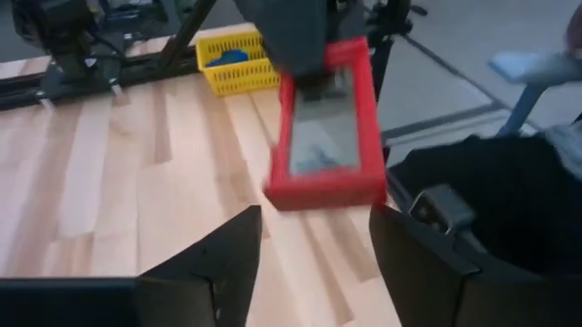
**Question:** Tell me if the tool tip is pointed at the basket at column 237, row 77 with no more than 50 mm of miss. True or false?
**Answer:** false

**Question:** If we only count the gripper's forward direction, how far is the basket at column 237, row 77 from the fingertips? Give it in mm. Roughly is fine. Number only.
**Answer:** 392

